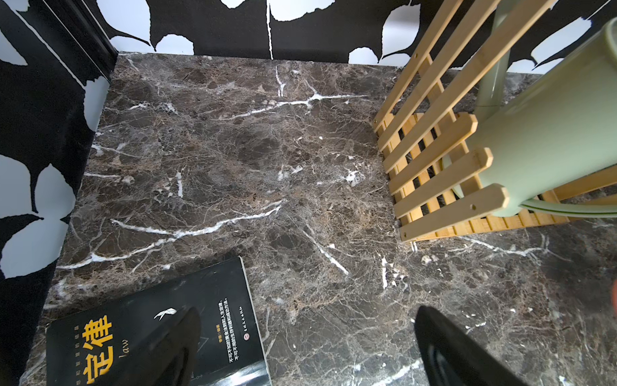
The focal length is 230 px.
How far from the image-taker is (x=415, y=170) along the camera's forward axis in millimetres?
303

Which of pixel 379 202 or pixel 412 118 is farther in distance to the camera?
pixel 412 118

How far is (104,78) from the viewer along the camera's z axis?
0.400 metres

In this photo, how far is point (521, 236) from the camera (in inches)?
14.85

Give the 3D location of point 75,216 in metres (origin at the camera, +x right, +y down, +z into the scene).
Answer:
(-0.309, 0.029, 0.295)

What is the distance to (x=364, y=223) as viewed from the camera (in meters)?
0.348

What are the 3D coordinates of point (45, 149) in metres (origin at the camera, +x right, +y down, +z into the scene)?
(-0.358, -0.055, 0.301)

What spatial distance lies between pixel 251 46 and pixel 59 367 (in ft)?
1.614

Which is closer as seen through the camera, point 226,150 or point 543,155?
point 543,155

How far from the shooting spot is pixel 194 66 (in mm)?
407

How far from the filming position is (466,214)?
22.9 centimetres

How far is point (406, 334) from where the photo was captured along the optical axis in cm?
30.2

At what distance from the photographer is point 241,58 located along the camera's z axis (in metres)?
0.429

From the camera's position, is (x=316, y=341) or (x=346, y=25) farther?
(x=346, y=25)

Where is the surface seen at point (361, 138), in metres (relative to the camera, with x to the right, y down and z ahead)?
(0.094, -0.091, 0.404)

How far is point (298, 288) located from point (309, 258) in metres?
0.039

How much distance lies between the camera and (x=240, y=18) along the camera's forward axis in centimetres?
37.8

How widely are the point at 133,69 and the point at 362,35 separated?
419 mm

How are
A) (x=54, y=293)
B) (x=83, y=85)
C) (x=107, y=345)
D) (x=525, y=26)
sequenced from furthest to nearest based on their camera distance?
(x=83, y=85), (x=54, y=293), (x=107, y=345), (x=525, y=26)

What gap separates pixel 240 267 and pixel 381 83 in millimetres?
415

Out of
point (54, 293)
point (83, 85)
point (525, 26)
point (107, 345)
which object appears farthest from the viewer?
point (83, 85)

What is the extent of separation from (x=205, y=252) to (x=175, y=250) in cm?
3.9

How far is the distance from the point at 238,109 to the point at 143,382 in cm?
38.3
